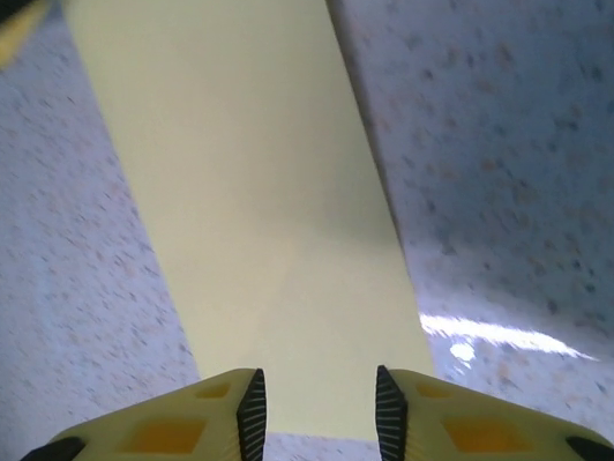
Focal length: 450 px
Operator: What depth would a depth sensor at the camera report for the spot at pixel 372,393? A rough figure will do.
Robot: about 14 centimeters
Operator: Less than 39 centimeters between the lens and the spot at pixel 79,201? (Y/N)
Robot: Y
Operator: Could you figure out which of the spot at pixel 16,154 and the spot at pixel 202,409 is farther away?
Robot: the spot at pixel 16,154
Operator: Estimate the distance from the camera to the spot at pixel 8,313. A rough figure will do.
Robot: about 28 centimeters
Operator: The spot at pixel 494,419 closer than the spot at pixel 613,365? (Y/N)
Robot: Y
